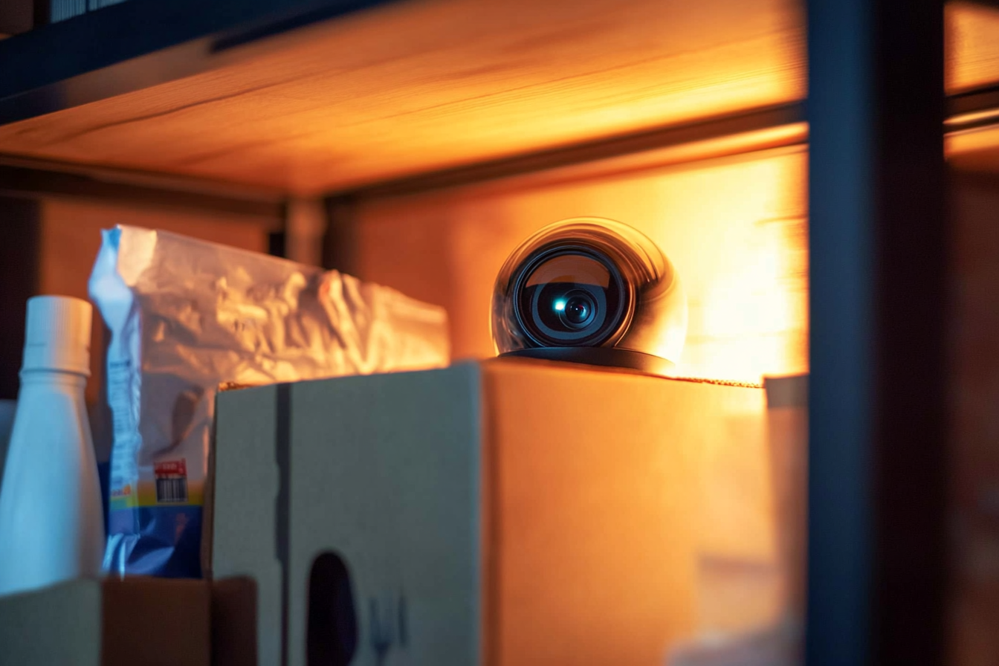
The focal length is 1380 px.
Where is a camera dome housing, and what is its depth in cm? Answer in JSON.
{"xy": [590, 297], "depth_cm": 66.3}
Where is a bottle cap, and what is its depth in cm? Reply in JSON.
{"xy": [58, 334], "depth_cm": 68.5}
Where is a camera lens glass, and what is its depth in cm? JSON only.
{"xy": [571, 299], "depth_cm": 66.8}
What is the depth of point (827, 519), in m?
0.502
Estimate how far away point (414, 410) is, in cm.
56.0
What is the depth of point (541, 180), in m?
0.855
